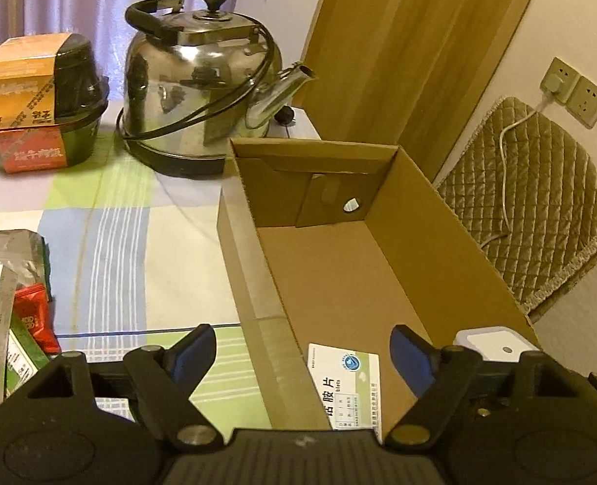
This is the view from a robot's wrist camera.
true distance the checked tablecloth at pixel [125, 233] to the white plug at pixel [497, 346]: 38.6 centimetres
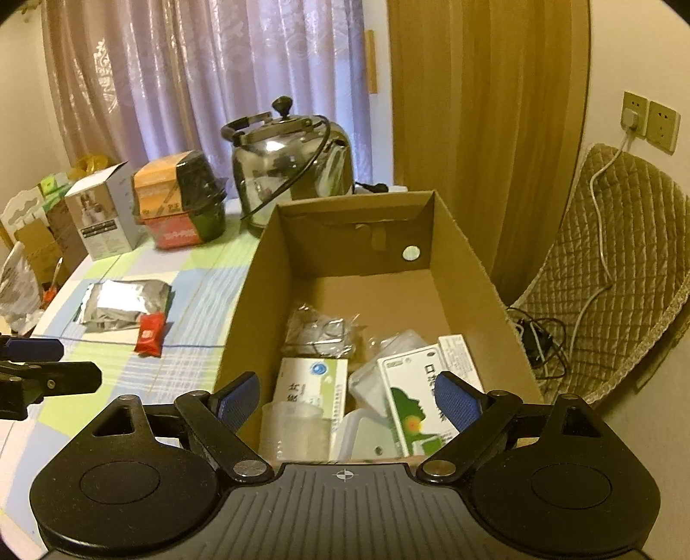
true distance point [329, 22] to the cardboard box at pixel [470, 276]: 136.4 centimetres
